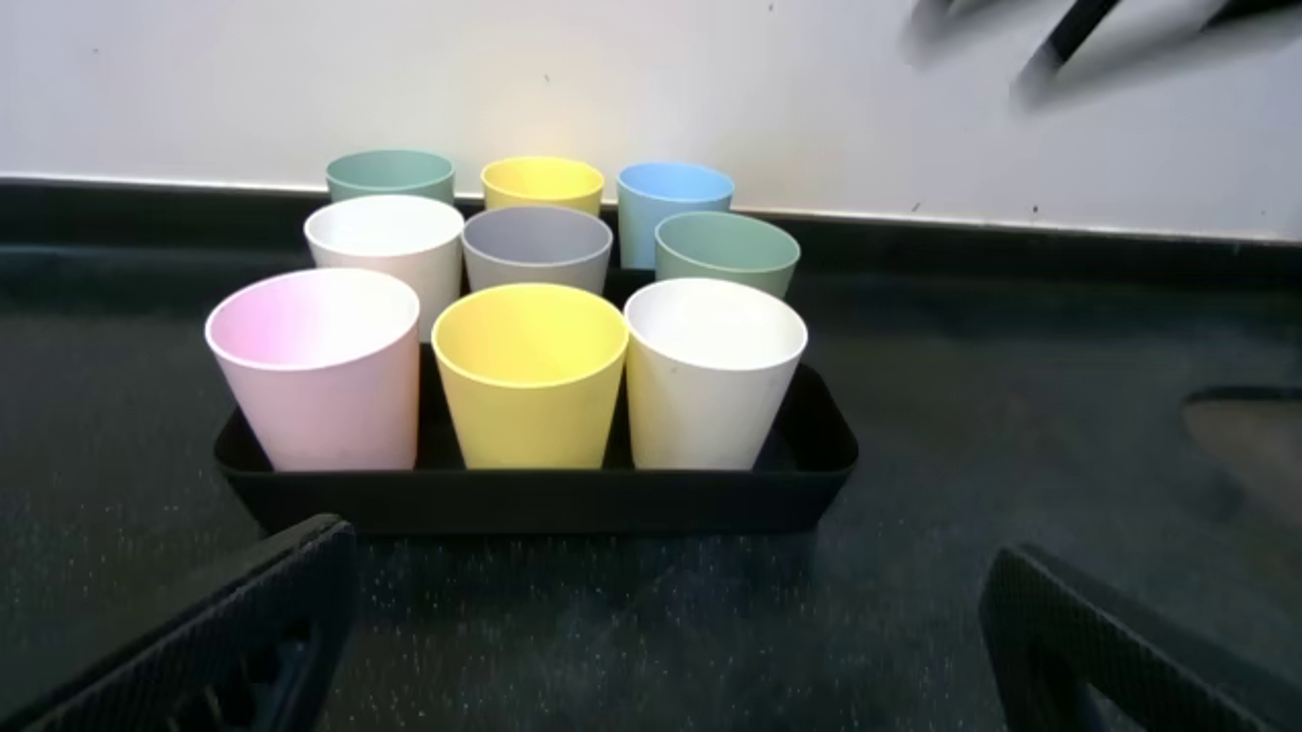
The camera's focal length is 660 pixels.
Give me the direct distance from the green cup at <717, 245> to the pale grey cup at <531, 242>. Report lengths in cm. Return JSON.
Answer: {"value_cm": 11.1}
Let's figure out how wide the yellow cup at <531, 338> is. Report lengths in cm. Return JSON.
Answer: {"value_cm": 6.8}
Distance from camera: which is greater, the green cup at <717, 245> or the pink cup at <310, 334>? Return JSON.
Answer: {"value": "green cup"}
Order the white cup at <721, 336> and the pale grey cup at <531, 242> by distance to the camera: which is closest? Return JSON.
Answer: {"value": "white cup"}
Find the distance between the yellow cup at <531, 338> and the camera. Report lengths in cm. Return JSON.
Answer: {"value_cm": 30.4}
